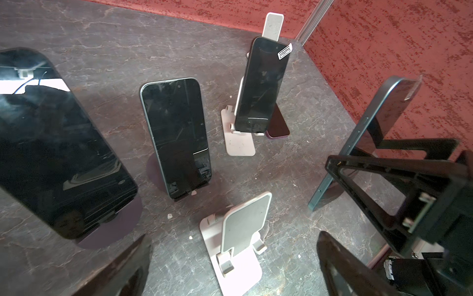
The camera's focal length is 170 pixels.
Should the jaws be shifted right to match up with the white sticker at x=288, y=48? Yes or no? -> Yes.
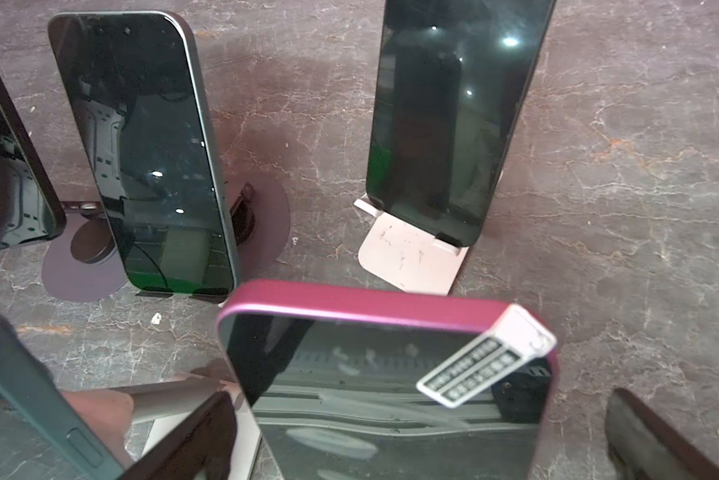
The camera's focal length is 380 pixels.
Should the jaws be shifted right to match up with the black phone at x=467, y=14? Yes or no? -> Yes.
